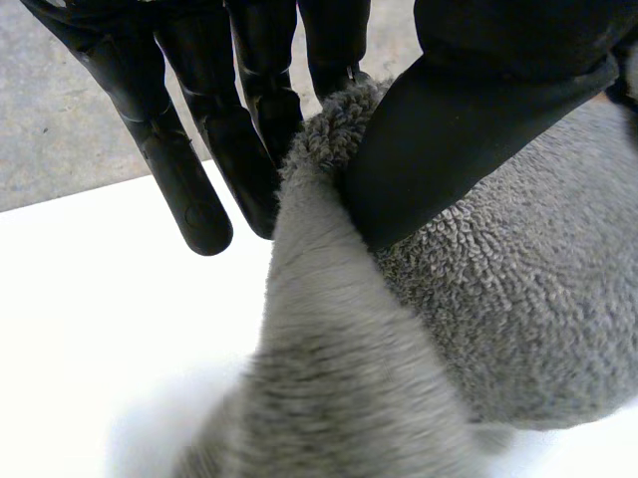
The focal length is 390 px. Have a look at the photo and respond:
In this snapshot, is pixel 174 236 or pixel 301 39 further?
pixel 301 39

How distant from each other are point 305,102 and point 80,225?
0.444 metres

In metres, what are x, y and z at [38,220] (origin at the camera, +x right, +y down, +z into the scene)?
(-0.390, -0.030, 0.537)

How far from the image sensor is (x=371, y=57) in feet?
2.549

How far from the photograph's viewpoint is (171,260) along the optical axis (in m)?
0.436

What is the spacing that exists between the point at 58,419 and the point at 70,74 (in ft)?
1.557

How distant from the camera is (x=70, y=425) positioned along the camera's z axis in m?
0.269

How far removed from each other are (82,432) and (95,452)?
0.020 metres

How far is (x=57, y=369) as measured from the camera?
0.311 m

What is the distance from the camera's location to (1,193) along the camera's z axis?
55.6 centimetres

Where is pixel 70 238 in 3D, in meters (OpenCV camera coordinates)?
(-0.315, -0.005, 0.489)

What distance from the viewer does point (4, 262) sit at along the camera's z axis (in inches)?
17.73

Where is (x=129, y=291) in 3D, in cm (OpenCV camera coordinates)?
(-19.3, 5.0, 39.4)

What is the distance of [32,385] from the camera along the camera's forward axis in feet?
0.979

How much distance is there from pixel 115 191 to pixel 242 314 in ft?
1.239

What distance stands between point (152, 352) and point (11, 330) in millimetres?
143

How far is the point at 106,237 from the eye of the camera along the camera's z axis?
488mm

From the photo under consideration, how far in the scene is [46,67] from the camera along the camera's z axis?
1.711ft

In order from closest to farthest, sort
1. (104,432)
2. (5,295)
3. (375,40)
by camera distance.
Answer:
(104,432)
(5,295)
(375,40)

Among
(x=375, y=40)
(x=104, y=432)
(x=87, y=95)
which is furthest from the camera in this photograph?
(x=375, y=40)

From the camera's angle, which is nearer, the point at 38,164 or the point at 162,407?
the point at 162,407

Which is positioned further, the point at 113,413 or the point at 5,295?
the point at 5,295

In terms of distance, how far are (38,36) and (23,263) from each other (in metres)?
0.299
